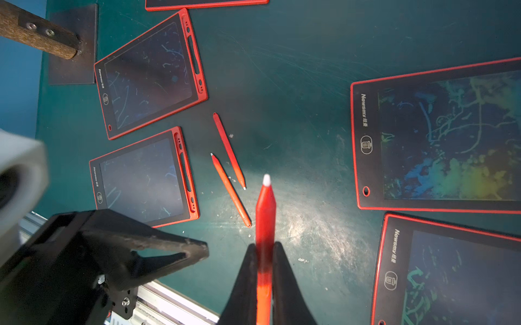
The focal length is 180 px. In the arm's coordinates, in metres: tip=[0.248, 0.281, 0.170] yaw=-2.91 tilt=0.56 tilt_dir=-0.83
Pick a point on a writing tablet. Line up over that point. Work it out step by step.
Writing tablet: at (142, 176)
Going straight down, the gripper lands at: (262, 256)
Gap right in the image ≈ -0.269 m
Gap up in the image ≈ 0.015 m
Image right, in the arm's axes = (cos(yaw), sin(yaw)) = (cos(-2.91), sin(-2.91)) = (-0.973, -0.230)
Image up, in the arm's axes = (-sin(yaw), cos(yaw)) = (0.230, -0.973)
Move = gap right · image right + gap up · image up = -0.269 · (-0.973, -0.230) + 0.015 · (0.230, -0.973) = (0.265, 0.047) m
New position = tip + move = (0.248, 0.281) + (0.265, 0.047) = (0.513, 0.328) m
Length of the move = √(0.265² + 0.047²) = 0.269 m
Lined up to begin with (within 0.02 m)? 0.269 ≥ 0.02, so no
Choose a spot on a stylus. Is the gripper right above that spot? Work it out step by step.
Stylus: at (225, 179)
Going straight down, the gripper lands at: (262, 256)
Gap right in the image ≈ -0.105 m
Gap up in the image ≈ 0.017 m
Image right, in the arm's axes = (cos(yaw), sin(yaw)) = (cos(-2.91), sin(-2.91)) = (-0.973, -0.230)
Image up, in the arm's axes = (-sin(yaw), cos(yaw)) = (0.230, -0.973)
Move = gap right · image right + gap up · image up = -0.105 · (-0.973, -0.230) + 0.017 · (0.230, -0.973) = (0.106, 0.008) m
New position = tip + move = (0.248, 0.281) + (0.106, 0.008) = (0.354, 0.289) m
Length of the move = √(0.106² + 0.008²) = 0.106 m
Lined up (within 0.02 m)? 0.106 ≥ 0.02, so no
